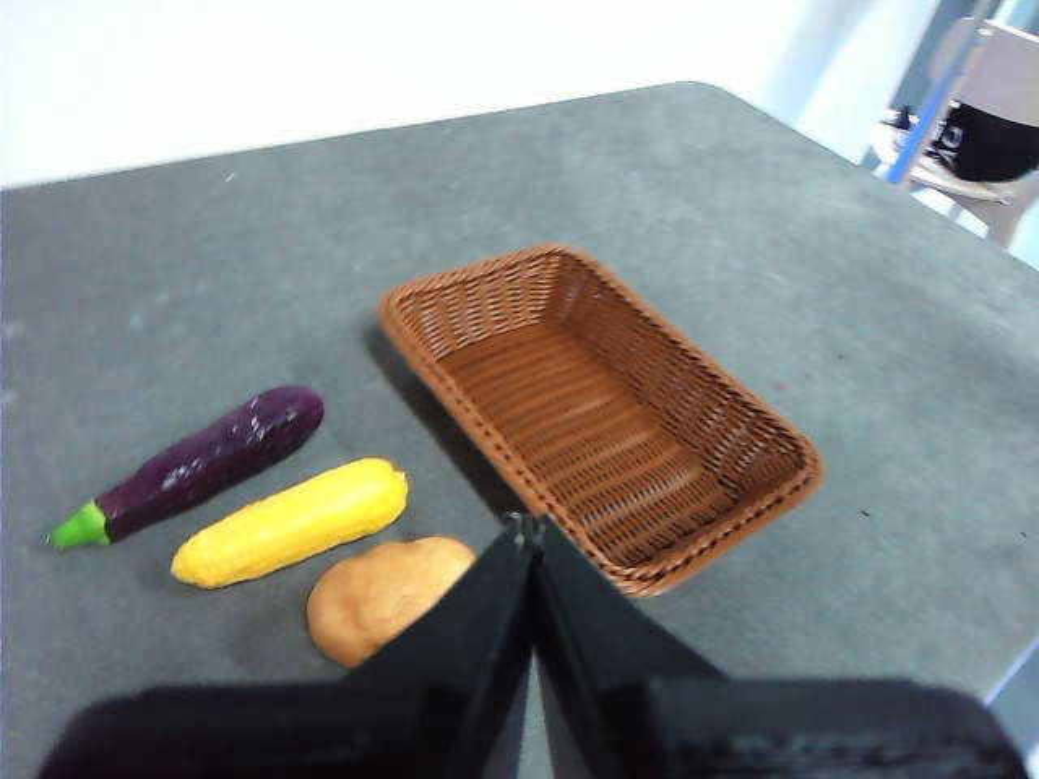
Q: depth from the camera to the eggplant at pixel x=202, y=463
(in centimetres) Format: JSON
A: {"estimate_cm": 44.6}
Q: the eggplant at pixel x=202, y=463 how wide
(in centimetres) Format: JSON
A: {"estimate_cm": 4.0}
